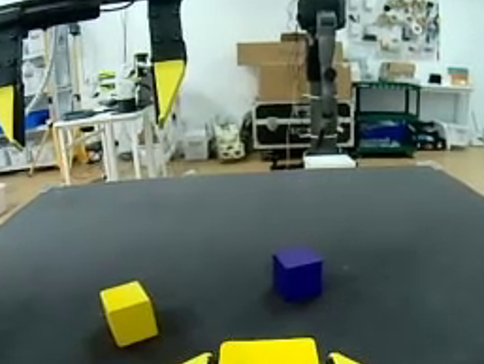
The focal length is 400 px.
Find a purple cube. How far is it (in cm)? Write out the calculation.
Pixel: (296, 266)
Edge pixels: (274, 275), (322, 275)
Apparent size = 322 - 274 = 48 px
Physical size ≈ 3.7 cm
Distance = focal length × physical size / apparent size = 400 × 3.7 / 48 = 30.8 cm
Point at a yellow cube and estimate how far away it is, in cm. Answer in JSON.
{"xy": [129, 312], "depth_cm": 24.6}
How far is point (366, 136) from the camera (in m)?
3.96
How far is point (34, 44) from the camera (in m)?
3.34
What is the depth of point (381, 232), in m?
0.41
